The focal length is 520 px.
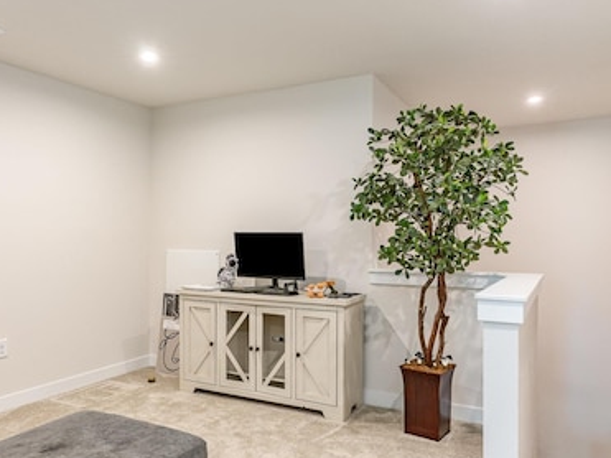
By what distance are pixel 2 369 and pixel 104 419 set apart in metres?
2.04

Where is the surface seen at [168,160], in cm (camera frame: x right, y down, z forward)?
(-130, -64, 484)

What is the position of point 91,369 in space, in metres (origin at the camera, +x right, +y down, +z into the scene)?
(-1.81, 1.19, 4.24)

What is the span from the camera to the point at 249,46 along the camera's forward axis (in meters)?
3.38

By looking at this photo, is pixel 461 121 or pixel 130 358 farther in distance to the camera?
pixel 130 358

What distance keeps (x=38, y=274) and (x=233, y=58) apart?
7.15 ft

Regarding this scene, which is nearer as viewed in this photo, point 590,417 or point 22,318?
point 22,318

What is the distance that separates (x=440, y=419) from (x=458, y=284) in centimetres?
92

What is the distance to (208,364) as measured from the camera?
3.98m

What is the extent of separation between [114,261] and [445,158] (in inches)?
116

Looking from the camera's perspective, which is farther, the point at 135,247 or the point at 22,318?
the point at 135,247

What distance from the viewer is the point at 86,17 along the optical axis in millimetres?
2889

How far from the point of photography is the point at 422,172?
10.9ft

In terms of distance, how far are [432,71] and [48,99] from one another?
2.93 metres

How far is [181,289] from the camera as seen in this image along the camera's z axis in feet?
13.5

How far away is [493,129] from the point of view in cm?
322

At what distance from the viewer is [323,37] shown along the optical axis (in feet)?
10.6

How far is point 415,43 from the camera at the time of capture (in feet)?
11.0

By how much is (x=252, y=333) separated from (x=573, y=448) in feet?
11.3

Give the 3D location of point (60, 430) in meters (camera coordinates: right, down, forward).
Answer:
(-0.94, 0.77, 1.90)

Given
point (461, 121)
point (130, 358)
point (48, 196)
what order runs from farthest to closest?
point (130, 358) > point (48, 196) > point (461, 121)

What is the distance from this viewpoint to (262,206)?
14.3 ft

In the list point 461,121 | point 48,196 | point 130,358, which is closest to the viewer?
point 461,121
